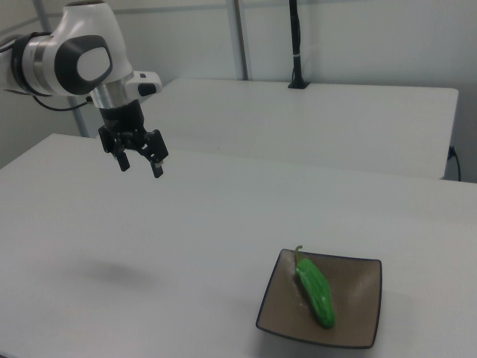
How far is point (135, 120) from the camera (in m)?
0.863
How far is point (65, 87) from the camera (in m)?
0.712
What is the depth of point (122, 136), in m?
0.902
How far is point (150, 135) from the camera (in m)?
0.866
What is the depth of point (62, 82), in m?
0.705
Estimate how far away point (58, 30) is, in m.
0.724
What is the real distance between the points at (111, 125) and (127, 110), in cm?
4.6
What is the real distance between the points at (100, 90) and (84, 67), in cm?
9.6
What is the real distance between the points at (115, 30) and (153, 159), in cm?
25.1
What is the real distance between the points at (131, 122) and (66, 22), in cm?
20.9
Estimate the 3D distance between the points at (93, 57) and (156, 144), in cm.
21.2
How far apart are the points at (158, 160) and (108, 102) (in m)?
0.147
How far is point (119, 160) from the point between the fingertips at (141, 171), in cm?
5.2
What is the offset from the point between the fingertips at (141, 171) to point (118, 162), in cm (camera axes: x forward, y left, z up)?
0.2, 4.9, 2.1
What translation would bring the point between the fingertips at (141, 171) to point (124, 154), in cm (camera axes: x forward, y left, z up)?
0.7, 4.0, 3.7
